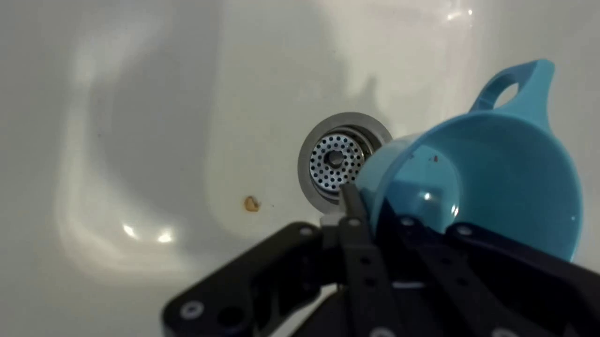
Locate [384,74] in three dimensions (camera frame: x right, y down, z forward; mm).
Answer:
(85, -98, 355)

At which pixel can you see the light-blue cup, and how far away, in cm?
(491,178), 17.8 cm

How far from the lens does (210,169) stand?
32.1 cm

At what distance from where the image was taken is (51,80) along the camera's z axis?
10.84 inches

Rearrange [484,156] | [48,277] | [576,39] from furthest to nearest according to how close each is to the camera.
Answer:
[576,39], [48,277], [484,156]

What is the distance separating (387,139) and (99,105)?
0.274 metres

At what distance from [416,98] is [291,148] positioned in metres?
0.147

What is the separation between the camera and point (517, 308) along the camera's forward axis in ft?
0.337

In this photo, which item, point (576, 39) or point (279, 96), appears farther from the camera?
point (576, 39)

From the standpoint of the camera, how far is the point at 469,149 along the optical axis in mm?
180

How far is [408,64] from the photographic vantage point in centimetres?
36.0

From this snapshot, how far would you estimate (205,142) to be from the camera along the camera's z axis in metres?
0.316

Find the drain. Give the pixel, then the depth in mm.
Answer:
(336, 159), 357 mm

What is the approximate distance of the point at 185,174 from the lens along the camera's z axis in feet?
1.035

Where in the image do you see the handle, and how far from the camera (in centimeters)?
(534, 96), 14.4 centimeters

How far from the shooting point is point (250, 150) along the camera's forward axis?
33.0 centimetres

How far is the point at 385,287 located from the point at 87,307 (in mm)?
310

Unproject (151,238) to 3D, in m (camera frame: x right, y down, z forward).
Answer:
(-0.136, 0.064, 0.313)

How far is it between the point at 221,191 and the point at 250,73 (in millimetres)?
114

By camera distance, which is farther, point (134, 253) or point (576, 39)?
point (576, 39)
